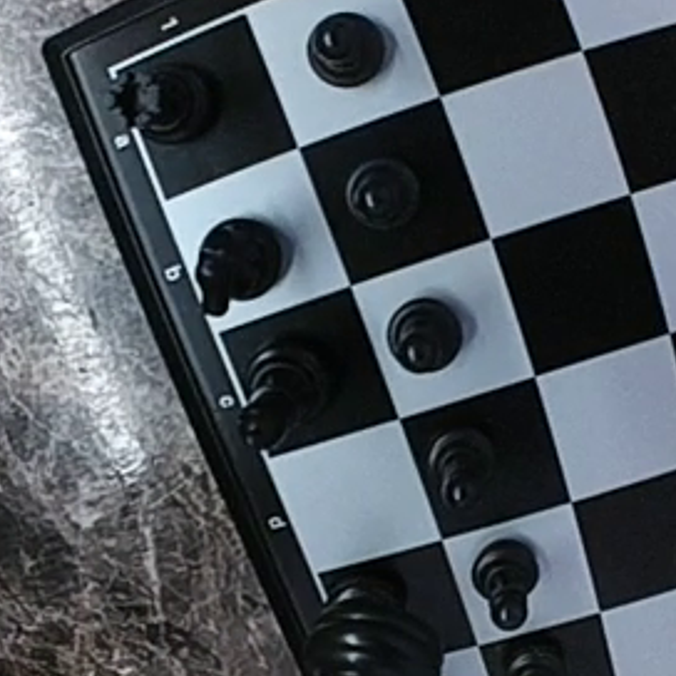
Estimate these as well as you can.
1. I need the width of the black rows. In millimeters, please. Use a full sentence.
A gripper closing on the black rows needs an opening of about 16 millimetres.
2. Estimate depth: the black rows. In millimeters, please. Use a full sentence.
The black rows appears at a camera distance of 174 millimetres.
